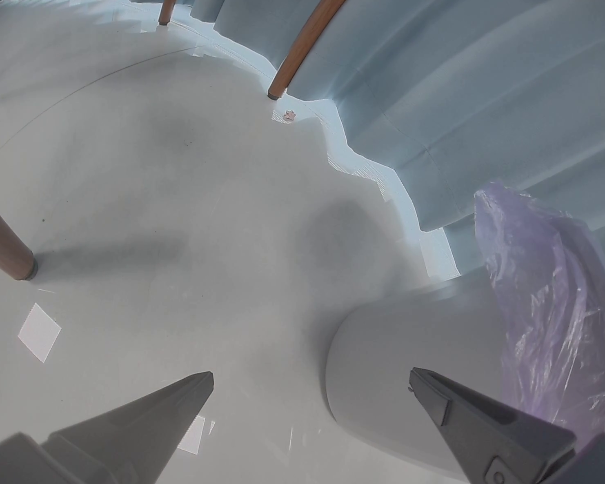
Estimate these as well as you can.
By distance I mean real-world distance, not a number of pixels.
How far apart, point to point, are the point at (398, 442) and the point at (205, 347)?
18.0 centimeters.

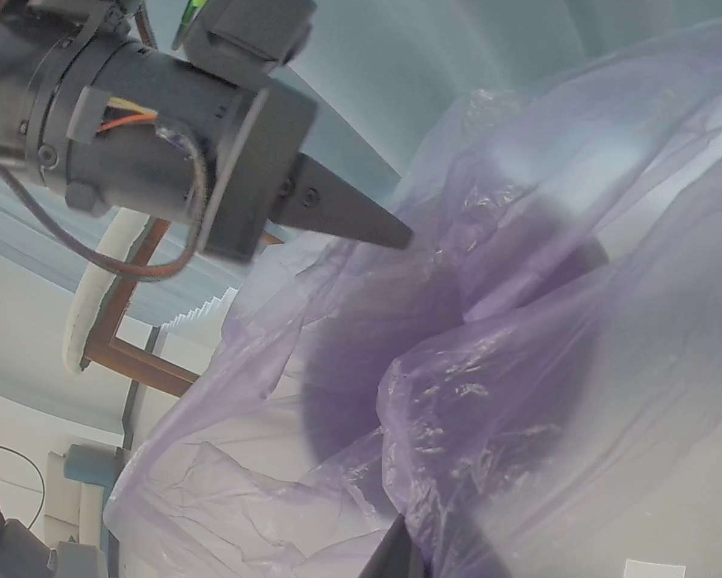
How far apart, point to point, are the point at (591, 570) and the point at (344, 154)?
69.2 centimeters.

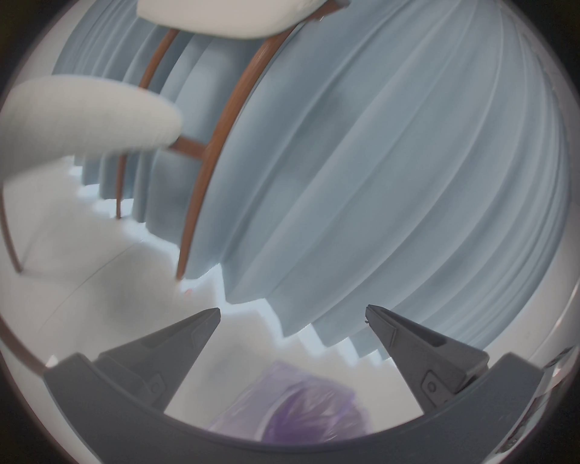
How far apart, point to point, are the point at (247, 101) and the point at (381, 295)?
55.8 centimeters.

